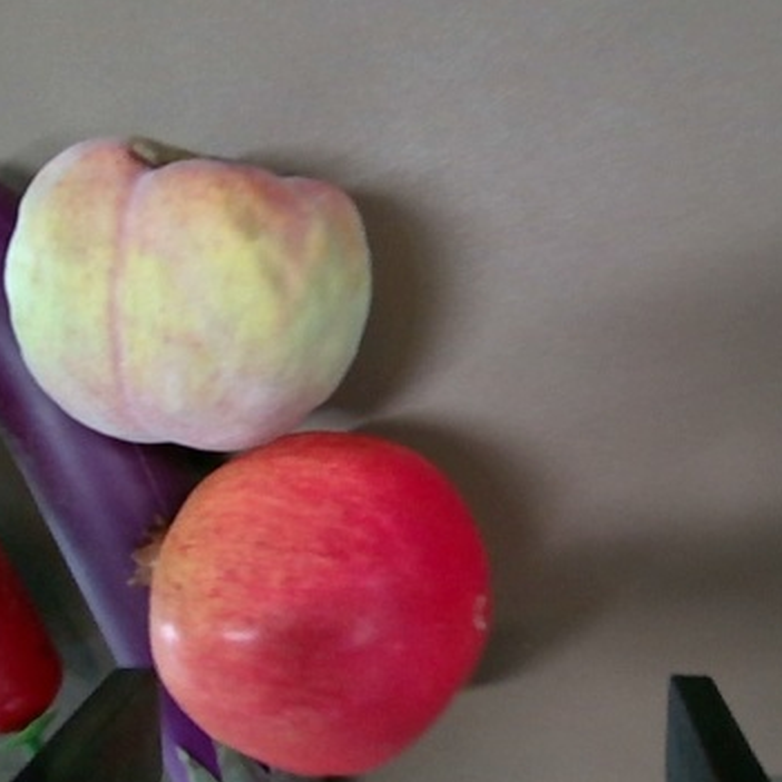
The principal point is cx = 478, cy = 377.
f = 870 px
Input: How many centimeters is the red apple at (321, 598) from the camera along each axis? The axes are x right, y down, z forward; give signed x, y, z.
Output: (-3.2, 4.5, 17.5)
